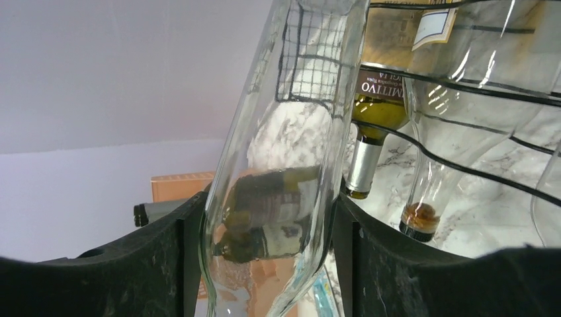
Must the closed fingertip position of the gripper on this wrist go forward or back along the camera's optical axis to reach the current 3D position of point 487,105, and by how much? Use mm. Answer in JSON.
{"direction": "forward", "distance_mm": 93}

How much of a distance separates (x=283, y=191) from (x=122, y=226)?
2.879 ft

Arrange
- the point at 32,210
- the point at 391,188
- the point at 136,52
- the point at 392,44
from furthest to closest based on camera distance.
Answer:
the point at 32,210 > the point at 136,52 > the point at 391,188 > the point at 392,44

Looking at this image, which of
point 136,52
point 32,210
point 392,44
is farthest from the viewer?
point 32,210

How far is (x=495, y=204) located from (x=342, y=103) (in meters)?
0.202

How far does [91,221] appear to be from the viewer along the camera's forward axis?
81.6cm

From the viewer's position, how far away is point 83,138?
0.772 metres

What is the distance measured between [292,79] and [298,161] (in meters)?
0.039

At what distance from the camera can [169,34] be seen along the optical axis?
42.1 centimetres

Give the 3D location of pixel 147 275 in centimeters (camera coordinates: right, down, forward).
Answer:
(-3.5, 3.0, 7.5)

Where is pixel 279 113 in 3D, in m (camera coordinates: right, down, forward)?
(-0.001, -0.021, 0.131)

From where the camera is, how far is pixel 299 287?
0.401ft

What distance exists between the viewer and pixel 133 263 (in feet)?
0.222

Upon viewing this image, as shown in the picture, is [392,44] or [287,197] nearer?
[287,197]

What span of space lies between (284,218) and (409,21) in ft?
0.682

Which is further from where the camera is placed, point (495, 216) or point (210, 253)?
point (495, 216)

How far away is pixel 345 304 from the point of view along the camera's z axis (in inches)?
4.49

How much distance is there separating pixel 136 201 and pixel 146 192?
39mm

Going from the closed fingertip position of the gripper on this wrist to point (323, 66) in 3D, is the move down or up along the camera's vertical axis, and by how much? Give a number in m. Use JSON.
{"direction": "up", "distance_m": 0.063}

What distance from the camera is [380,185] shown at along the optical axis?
372mm

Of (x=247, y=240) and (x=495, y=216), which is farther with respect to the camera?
(x=495, y=216)

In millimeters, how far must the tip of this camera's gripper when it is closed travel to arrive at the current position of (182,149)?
871

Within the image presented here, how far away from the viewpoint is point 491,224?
250 millimetres

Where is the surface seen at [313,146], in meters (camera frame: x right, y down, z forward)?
(0.014, -0.006, 0.130)

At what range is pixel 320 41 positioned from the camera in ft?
0.449

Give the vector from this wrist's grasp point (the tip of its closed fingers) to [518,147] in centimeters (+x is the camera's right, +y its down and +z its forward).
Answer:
(19.5, -2.9, 7.8)

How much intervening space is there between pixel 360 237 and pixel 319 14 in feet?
0.346
